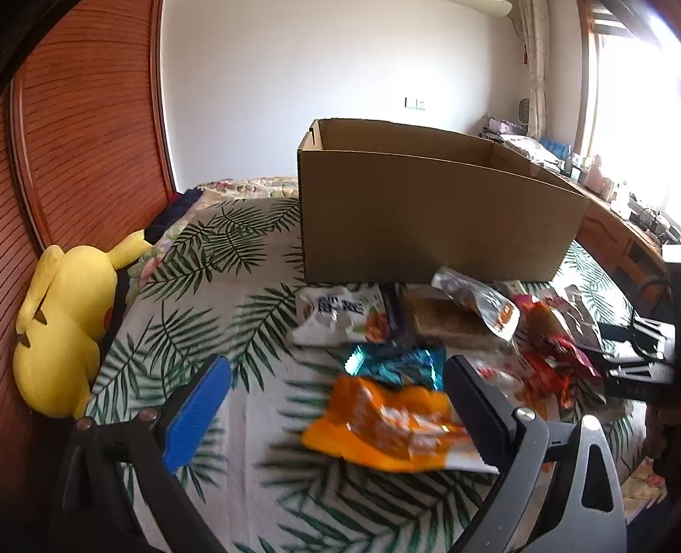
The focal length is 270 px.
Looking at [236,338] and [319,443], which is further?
[236,338]

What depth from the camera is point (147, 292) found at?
227 millimetres

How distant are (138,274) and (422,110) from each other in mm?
2069

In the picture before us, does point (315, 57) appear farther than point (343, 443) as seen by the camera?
Yes

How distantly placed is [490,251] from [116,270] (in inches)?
26.50

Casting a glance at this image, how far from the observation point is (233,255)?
280 millimetres

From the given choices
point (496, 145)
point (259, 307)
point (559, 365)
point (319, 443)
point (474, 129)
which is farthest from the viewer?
point (474, 129)

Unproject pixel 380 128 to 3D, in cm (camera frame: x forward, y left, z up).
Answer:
(35.8, -6.1, 22.4)

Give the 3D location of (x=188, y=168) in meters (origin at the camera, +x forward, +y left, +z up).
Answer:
(1.801, 1.241, 0.895)

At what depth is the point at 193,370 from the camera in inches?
6.54

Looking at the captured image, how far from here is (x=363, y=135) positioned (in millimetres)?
364

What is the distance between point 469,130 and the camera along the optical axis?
1788mm

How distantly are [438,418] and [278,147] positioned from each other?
2.06m

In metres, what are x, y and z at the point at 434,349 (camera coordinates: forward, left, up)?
(0.175, -0.066, -0.051)

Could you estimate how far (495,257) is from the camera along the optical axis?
234 mm

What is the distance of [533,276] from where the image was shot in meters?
0.25

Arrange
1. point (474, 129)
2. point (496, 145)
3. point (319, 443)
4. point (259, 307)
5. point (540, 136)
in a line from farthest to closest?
point (474, 129), point (540, 136), point (496, 145), point (259, 307), point (319, 443)

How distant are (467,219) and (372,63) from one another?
1.95m

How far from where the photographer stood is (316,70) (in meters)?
1.47

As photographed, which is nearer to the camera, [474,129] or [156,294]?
[156,294]

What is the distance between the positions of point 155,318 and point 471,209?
295mm

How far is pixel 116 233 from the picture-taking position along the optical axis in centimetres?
62.6

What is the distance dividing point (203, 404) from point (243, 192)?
1.13 metres
